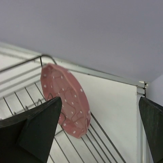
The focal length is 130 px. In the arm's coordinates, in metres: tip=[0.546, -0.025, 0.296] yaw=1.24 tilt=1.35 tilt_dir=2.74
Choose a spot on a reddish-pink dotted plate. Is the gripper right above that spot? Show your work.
Reddish-pink dotted plate: at (65, 102)
Going straight down, the gripper lands at: (79, 125)
Offset right in the picture ≈ -0.036 m
Offset up in the picture ≈ 0.055 m
Picture right, in the arm's axes = (cos(yaw), sin(yaw)) = (cos(1.24), sin(1.24)) = (0.325, 0.946)
Picture up, in the arm's axes = (-sin(yaw), cos(yaw)) = (-0.946, 0.325)
Move = offset right · picture right + offset up · picture up = -0.036 · (0.325, 0.946) + 0.055 · (-0.946, 0.325) = (-0.064, -0.016) m
New position = tip + move = (0.546, -0.025) + (-0.064, -0.016) = (0.482, -0.041) m
Distance to move = √((-0.064)² + (-0.016)²) = 0.066 m
Lined up (within 0.02 m)? 0.066 ≥ 0.02, so no
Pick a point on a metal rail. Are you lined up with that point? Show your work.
Metal rail: at (141, 85)
Going straight down, the gripper lands at: (79, 125)
Offset right in the picture ≈ 0.263 m
Offset up in the picture ≈ 0.190 m
Picture right, in the arm's axes = (cos(yaw), sin(yaw)) = (cos(1.24), sin(1.24)) = (0.325, 0.946)
Picture up, in the arm's axes = (-sin(yaw), cos(yaw)) = (-0.946, 0.325)
Move = offset right · picture right + offset up · picture up = 0.263 · (0.325, 0.946) + 0.190 · (-0.946, 0.325) = (-0.094, 0.311) m
New position = tip + move = (0.546, -0.025) + (-0.094, 0.311) = (0.452, 0.286) m
Distance to move = √((-0.094)² + 0.311²) = 0.325 m
Lined up (within 0.02 m)? 0.325 ≥ 0.02, so no
